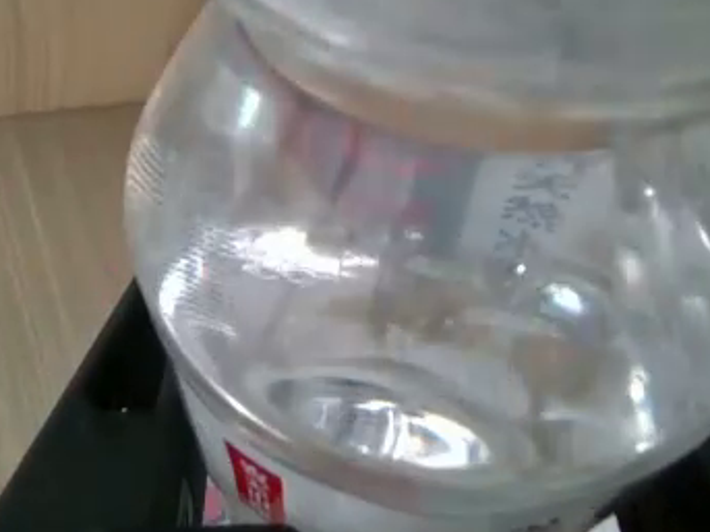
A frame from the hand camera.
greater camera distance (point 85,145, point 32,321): point 85,145
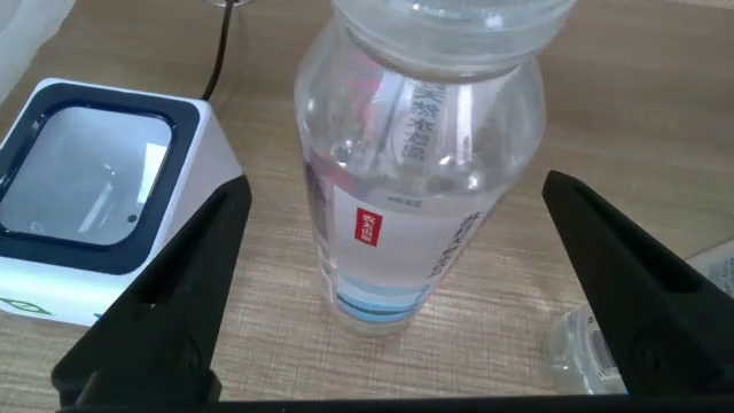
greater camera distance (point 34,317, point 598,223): point 34,317
